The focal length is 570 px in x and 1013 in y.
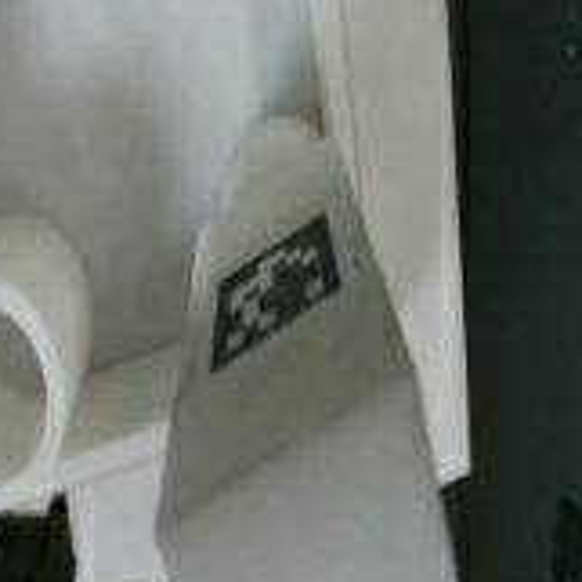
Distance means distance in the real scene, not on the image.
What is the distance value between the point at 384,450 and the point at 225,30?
0.091 meters

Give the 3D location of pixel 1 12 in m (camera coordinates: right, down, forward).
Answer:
(-0.069, -0.037, 0.134)

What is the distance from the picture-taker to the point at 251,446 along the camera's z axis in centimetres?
6.8

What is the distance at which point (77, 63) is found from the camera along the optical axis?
138 mm

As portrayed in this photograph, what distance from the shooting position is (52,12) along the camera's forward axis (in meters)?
0.135

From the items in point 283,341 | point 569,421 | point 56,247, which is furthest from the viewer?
point 569,421

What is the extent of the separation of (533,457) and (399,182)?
8.1 cm

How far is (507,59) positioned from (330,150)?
0.057m

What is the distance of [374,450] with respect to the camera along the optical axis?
65mm

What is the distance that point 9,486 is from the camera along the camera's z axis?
0.429ft

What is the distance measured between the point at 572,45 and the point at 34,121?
137mm

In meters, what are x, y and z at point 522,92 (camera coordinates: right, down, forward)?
(0.060, -0.029, 0.150)

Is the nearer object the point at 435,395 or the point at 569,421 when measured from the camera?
the point at 435,395

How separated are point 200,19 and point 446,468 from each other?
8.5cm

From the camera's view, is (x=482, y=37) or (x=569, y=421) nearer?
(x=482, y=37)

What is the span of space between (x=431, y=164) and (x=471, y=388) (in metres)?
0.058

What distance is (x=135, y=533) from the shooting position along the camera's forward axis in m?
0.136

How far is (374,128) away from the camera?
0.120m

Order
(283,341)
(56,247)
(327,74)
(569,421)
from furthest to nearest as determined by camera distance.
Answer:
(569,421) → (56,247) → (327,74) → (283,341)

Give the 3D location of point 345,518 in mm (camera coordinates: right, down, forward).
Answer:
(6, 15, 66)

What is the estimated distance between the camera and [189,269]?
0.151 meters

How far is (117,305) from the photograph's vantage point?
151 mm

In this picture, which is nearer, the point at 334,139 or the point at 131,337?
the point at 334,139
